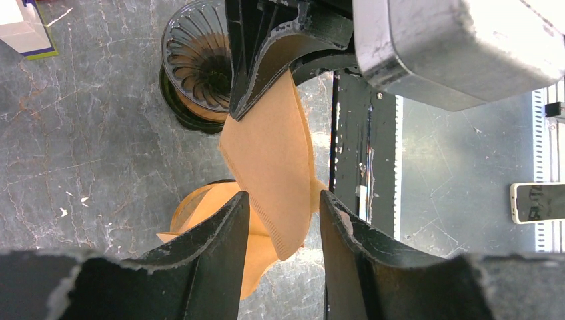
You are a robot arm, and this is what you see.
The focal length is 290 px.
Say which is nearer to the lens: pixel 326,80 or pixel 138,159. Pixel 138,159.
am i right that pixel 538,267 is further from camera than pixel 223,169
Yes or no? No.
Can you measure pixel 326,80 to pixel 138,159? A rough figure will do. 302 mm.
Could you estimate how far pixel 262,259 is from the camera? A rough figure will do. 250 mm.
